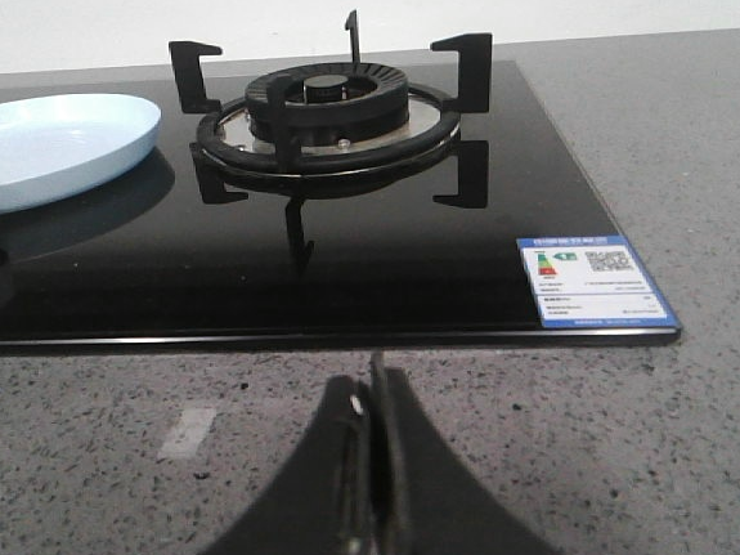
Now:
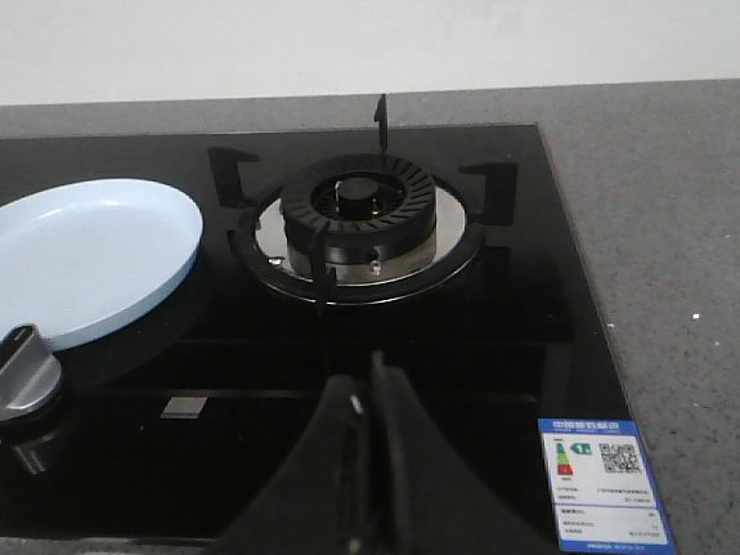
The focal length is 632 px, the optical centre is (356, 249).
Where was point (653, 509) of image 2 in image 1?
[648, 293]
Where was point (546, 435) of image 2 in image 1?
[526, 249]
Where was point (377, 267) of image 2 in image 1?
[346, 144]
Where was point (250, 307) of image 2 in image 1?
[208, 182]
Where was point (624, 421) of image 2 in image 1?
[613, 236]
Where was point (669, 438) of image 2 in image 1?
[664, 255]
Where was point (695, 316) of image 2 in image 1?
[685, 174]
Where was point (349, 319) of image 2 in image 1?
[314, 185]
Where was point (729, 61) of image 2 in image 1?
[702, 13]
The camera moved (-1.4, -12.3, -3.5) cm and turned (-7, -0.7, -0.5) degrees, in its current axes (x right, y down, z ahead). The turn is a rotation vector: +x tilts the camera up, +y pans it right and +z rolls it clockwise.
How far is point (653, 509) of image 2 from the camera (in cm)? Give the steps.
In image 1: (648, 293)
Lens distortion: small
With the camera's turn undone = (648, 293) rotated by (7, 0.7, 0.5) degrees = (657, 218)
Parallax in y = 218 - 509 = -291 px
Pixels from centre = 218 - 249 = -31 px
Depth = (focal length * move down - pixels from centre * move ahead) / parallax = (632 * (-12.3) - (-31) * (-3.5)) / (-291) = (-7773.6 - 108.5) / (-291) = -7882.1 / (-291) = 27.1 cm
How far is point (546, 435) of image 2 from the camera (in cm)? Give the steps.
In image 1: (526, 249)
Lens distortion: small
With the camera's turn undone = (526, 249) rotated by (7, 0.7, 0.5) degrees = (536, 173)
Parallax in y = 173 - 435 = -262 px
Pixels from centre = 173 - 249 = -76 px
Depth = (focal length * move down - pixels from centre * move ahead) / parallax = (632 * (-12.3) - (-76) * (-3.5)) / (-262) = (-7773.6 - 266) / (-262) = -8039.6 / (-262) = 30.7 cm
